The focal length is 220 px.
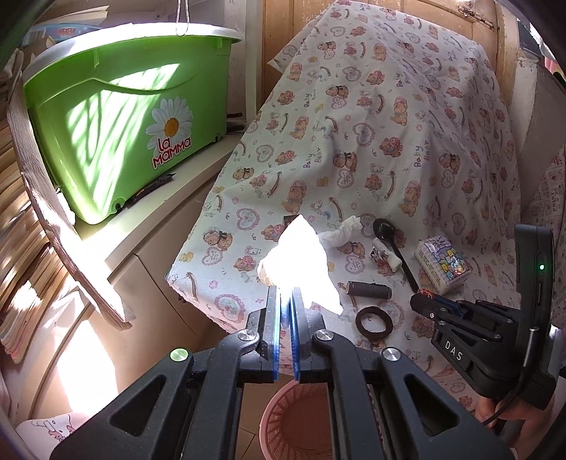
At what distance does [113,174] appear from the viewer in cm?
23.6

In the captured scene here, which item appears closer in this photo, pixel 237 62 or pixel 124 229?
pixel 124 229

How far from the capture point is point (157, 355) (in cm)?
35.6

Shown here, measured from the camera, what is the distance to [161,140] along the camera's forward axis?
0.993 feet

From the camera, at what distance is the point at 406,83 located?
231 mm

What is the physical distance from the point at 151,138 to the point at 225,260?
237 mm

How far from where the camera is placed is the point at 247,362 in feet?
0.229

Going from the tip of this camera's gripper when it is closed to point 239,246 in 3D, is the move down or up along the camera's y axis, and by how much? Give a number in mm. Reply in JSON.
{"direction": "up", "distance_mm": 22}

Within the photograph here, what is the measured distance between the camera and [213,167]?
0.392 m

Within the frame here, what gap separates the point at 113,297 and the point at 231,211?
0.676 feet

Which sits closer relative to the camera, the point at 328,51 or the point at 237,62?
the point at 328,51

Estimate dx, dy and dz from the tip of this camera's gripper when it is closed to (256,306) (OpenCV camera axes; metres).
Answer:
(-0.025, 0.034, 0.076)

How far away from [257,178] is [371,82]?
0.250 metres

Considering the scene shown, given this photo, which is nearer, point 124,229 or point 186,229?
point 124,229

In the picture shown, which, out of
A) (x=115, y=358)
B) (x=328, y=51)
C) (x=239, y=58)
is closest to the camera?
(x=115, y=358)

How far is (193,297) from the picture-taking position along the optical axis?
21.6cm

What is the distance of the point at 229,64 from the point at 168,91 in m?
0.268

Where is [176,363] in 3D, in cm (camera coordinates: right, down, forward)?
(-3.7, 4.5, 6.0)

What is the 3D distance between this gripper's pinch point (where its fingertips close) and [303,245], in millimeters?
38

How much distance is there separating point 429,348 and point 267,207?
273 mm

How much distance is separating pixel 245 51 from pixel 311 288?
528mm

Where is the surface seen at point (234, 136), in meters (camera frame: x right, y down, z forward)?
(-0.119, -0.251, 0.501)

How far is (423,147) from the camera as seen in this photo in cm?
23.3

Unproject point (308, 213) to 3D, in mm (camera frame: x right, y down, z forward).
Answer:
(38, -32, 301)

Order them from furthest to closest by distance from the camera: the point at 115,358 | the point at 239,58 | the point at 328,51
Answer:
the point at 239,58 > the point at 328,51 > the point at 115,358

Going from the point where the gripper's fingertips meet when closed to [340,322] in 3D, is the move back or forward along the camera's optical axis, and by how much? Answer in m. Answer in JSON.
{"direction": "forward", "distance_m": 0.064}

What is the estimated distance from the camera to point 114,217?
0.270m
